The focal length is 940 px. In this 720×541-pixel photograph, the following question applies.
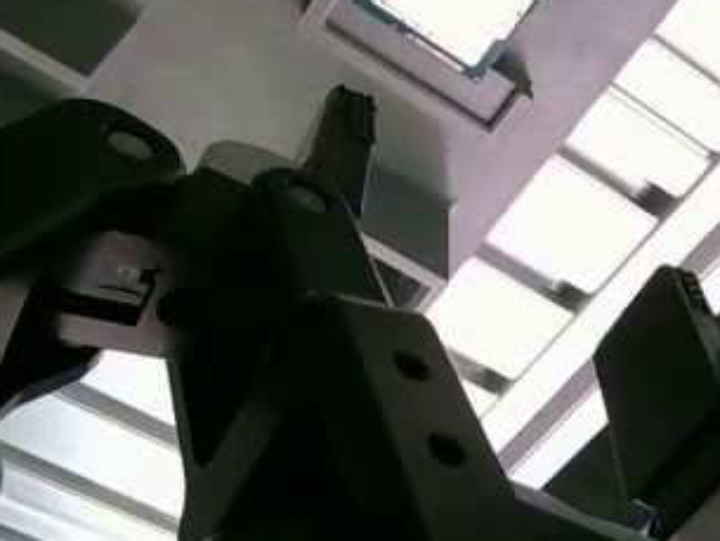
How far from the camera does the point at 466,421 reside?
3.35 inches

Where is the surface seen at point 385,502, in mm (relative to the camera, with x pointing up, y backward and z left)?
(-19, -75, -2)

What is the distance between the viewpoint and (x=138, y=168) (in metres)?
0.11

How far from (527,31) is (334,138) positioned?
0.11 metres

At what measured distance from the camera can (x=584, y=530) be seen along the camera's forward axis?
0.08 meters

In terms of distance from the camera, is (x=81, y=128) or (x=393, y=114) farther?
(x=393, y=114)

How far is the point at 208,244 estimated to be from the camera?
4.32 inches

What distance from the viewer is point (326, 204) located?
118 millimetres

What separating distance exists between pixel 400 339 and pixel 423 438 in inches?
0.56

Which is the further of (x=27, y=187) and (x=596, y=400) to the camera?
(x=596, y=400)

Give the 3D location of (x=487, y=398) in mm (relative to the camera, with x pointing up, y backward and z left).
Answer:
(-42, -307, -43)

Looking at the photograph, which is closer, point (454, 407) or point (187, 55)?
point (454, 407)

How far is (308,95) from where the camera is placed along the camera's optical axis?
246 mm

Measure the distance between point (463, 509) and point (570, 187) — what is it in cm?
19.9

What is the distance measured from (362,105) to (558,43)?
10.1 cm

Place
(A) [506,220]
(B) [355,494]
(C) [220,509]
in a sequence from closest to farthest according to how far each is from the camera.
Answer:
1. (B) [355,494]
2. (C) [220,509]
3. (A) [506,220]

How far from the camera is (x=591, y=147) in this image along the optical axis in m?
0.26

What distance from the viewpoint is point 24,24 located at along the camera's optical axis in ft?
0.69

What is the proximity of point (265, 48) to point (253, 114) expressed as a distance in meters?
0.02

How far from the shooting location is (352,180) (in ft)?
0.42

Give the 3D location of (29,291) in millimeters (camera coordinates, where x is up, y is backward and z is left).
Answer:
(-2, -100, 34)

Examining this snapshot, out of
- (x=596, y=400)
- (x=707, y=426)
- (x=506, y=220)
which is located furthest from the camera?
(x=596, y=400)
